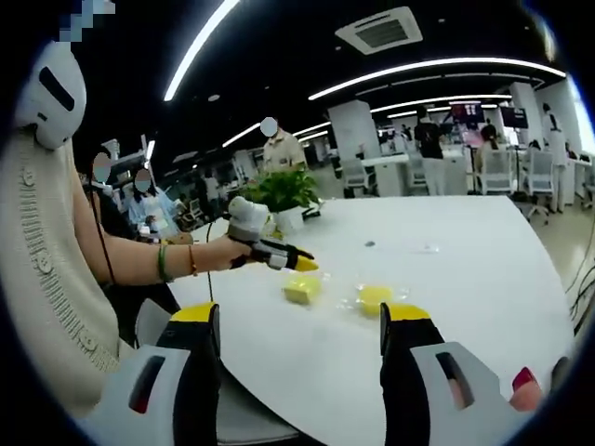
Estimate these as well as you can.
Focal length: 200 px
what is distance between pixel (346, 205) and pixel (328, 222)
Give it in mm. 274
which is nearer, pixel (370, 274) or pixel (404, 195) pixel (370, 274)
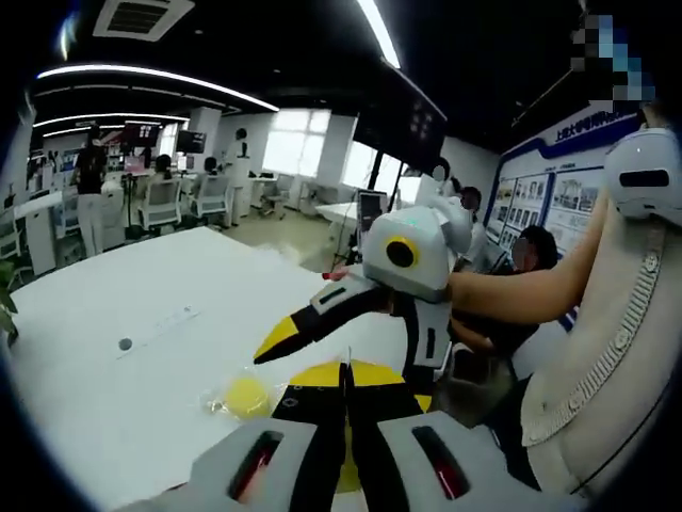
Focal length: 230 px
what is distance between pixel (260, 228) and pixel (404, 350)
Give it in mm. 3663
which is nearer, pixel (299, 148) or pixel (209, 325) pixel (209, 325)
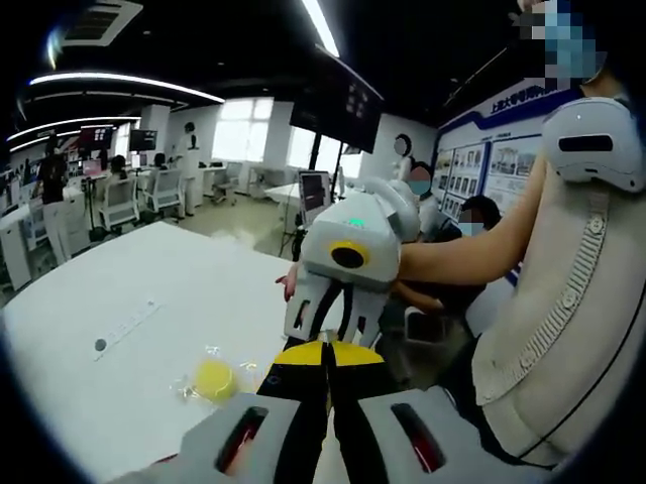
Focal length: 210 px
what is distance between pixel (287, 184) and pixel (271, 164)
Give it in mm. 720
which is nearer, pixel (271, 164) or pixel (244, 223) pixel (244, 223)
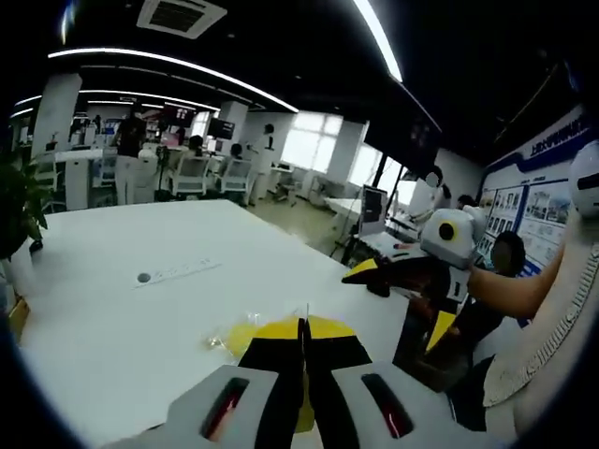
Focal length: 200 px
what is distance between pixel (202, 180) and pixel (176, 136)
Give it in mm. 1234
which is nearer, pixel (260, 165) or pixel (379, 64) pixel (379, 64)
